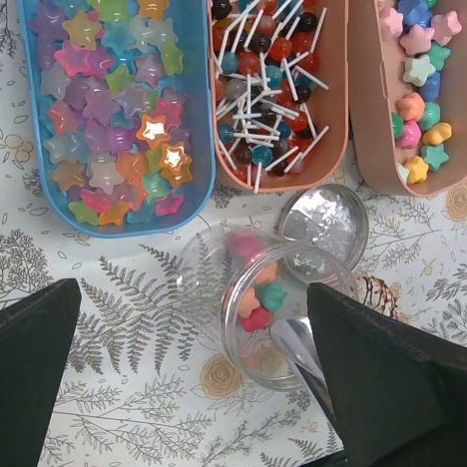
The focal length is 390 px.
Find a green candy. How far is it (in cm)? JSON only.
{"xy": [430, 117], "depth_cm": 32.8}
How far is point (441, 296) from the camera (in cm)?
39.6
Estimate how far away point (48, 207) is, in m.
0.253
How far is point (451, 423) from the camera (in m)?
0.066
